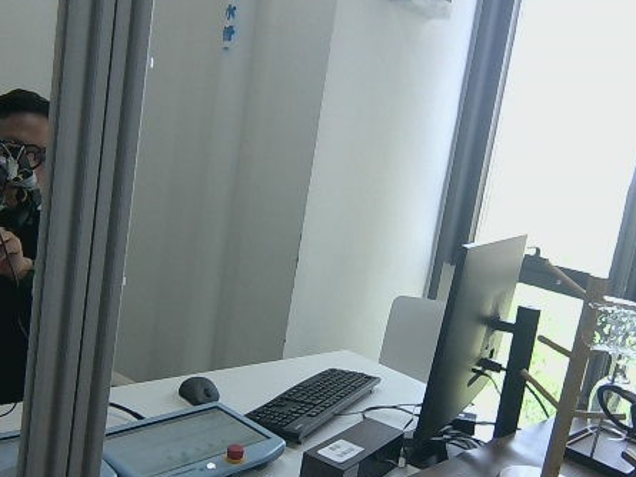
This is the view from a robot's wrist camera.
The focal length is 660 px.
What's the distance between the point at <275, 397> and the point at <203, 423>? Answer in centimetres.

23.5 centimetres

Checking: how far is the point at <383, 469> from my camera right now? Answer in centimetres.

116.4 centimetres

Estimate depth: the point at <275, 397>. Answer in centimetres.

141.5 centimetres

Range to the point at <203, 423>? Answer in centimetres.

121.3 centimetres

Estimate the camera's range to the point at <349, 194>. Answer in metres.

2.584 metres

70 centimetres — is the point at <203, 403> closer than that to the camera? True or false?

false

